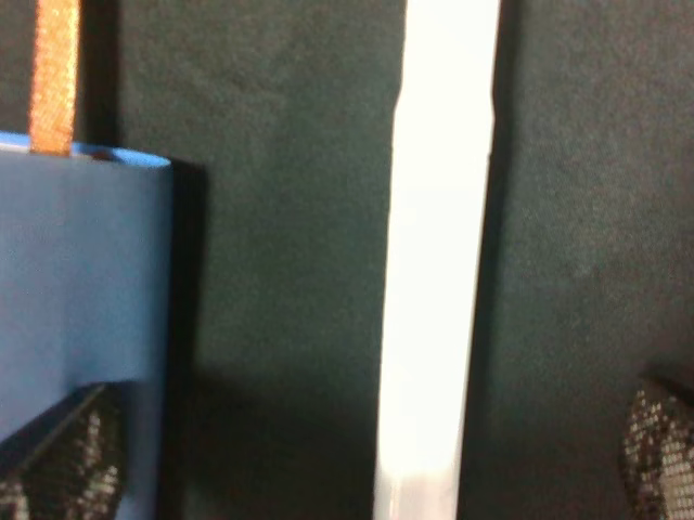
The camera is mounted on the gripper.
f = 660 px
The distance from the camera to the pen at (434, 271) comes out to 118 millimetres.
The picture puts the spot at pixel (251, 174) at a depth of 125 millimetres.
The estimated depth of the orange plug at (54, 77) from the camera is 110 millimetres.
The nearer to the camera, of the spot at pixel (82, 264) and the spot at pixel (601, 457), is the spot at pixel (82, 264).
